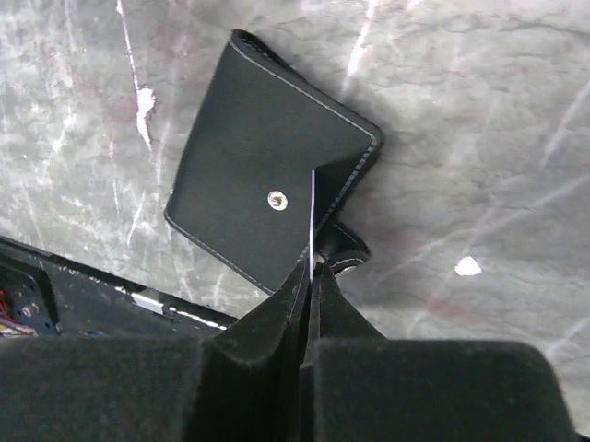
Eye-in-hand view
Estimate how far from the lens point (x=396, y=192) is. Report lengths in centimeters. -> 16.2 centimeters.
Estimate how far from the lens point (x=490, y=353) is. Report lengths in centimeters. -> 3.1 centimeters.
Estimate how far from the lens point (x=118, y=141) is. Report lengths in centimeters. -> 23.5 centimeters.
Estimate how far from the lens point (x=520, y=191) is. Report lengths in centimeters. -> 13.8 centimeters.
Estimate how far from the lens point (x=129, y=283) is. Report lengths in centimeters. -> 29.9 centimeters.
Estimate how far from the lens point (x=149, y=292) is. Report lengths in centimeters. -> 29.0 centimeters.
